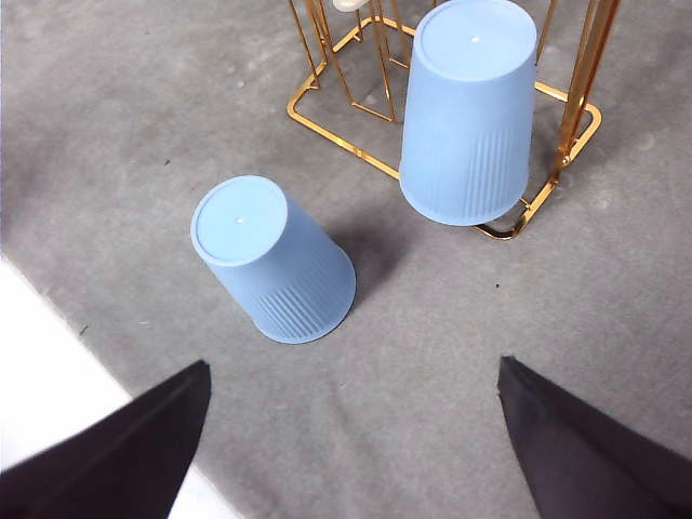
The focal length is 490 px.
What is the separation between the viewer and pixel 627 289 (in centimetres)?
30.9

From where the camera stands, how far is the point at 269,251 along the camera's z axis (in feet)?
0.82

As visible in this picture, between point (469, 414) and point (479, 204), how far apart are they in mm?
128

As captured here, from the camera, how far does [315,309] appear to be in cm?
31.0

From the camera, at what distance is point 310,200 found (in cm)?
38.7

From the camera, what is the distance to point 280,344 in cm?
34.3

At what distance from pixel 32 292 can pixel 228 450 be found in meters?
0.23

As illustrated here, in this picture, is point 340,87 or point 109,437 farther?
point 340,87

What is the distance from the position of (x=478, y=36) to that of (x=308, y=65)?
0.847ft

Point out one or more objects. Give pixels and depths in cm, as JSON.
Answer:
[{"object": "rack", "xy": [344, 144], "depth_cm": 40.1}]

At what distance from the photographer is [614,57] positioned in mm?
380

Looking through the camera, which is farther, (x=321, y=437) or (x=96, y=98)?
(x=96, y=98)

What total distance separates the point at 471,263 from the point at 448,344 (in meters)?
0.06

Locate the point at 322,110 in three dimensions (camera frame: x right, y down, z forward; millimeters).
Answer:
(-28, -128, 422)

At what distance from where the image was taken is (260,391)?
13.08 inches

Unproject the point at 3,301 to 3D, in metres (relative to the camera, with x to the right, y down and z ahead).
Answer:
(-0.294, 0.036, 0.410)

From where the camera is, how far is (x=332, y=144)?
1.330 feet

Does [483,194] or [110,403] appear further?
[110,403]
